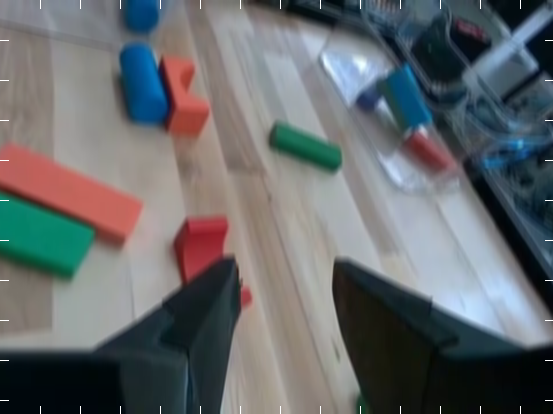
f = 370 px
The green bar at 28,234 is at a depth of 19.6 cm.
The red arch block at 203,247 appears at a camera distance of 24.3 cm.
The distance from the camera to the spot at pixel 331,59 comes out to 50.7 cm.
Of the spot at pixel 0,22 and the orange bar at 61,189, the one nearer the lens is the orange bar at 61,189.
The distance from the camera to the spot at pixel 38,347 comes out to 18.9 cm.
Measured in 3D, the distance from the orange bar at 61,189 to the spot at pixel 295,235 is 17.6 cm.
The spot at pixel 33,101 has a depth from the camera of 25.7 cm.
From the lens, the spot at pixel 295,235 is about 31.0 cm away.
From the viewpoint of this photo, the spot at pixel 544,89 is 325.9 cm away.
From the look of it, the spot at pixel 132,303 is 21.8 cm from the camera.
